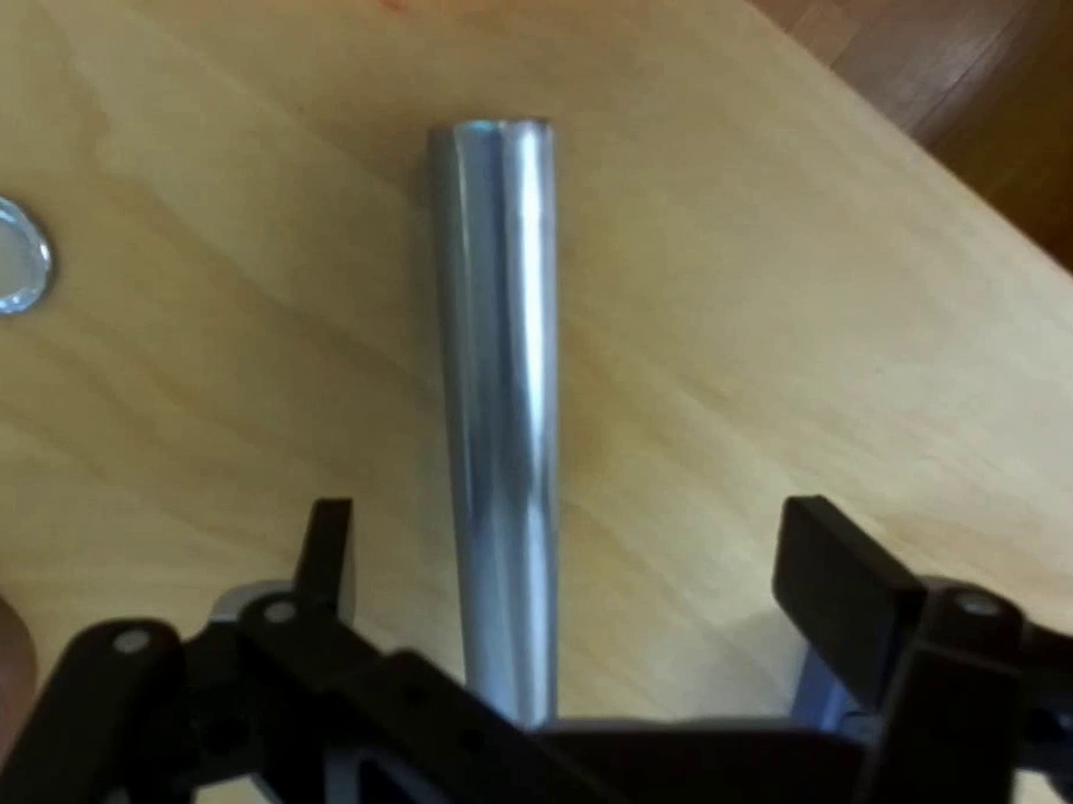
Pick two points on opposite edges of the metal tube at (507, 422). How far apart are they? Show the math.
Actual size: about 2.2 cm
Edge pixels: (447, 425), (556, 421)
Apparent size = sqrt((556 - 447)^2 + (425 - 421)^2) = 109 px
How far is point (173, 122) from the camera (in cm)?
16.5
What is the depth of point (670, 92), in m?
0.16
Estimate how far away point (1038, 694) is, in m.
0.11
